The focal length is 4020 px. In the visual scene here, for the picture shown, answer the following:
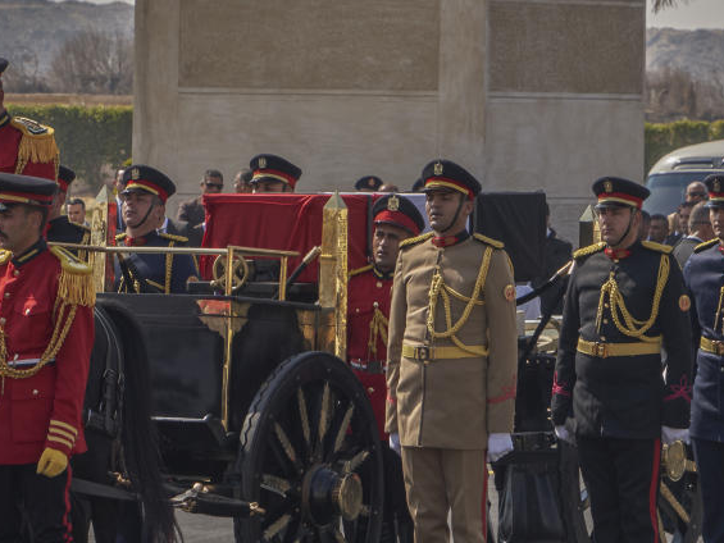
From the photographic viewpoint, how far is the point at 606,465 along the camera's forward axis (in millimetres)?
18383

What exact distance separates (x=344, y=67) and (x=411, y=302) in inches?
802

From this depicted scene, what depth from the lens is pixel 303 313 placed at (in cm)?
1840

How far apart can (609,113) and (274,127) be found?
11.4 feet

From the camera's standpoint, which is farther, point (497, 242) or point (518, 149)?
point (518, 149)

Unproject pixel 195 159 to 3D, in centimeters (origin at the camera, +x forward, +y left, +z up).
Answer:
(3824, 159, 107)

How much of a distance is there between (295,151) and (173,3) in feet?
6.22

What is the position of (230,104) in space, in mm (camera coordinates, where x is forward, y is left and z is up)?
(38066, 1250, 1584)

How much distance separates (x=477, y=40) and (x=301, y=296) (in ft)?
61.9

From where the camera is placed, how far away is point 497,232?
1993cm

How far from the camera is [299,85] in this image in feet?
125

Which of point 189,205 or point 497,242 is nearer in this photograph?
point 497,242

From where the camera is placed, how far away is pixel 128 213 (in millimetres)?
20990

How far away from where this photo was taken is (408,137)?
38084 mm

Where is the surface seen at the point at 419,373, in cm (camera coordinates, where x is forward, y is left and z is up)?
(1753, -25, -44)

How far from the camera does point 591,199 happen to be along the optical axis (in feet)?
125

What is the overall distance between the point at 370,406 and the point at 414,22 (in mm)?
19256

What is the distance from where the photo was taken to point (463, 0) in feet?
124

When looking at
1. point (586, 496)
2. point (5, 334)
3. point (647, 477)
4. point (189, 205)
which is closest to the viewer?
point (5, 334)

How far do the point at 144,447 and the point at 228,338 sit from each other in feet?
3.66

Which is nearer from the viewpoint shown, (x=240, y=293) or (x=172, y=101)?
(x=240, y=293)

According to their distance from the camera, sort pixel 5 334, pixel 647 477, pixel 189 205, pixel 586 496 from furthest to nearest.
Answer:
pixel 189 205, pixel 586 496, pixel 647 477, pixel 5 334

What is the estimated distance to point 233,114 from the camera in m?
38.1
